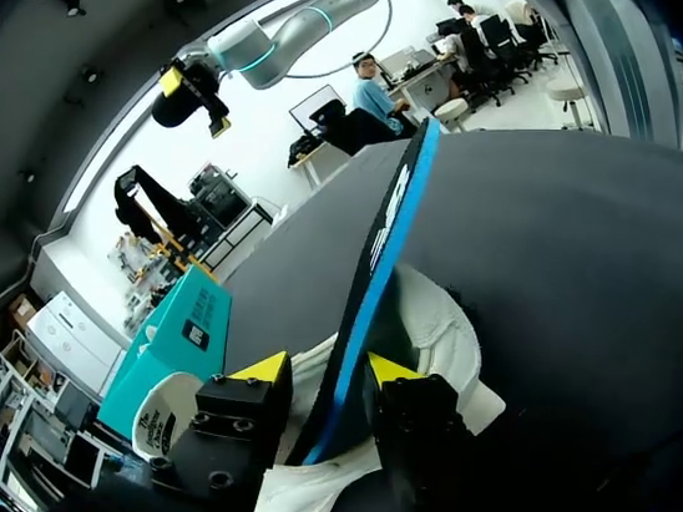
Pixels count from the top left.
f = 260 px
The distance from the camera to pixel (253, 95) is 2.5 m.
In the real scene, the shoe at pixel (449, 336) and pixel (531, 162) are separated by 0.3 m, point to point.
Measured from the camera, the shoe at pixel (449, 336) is 0.1 m away.
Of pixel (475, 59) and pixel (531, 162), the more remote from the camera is pixel (475, 59).
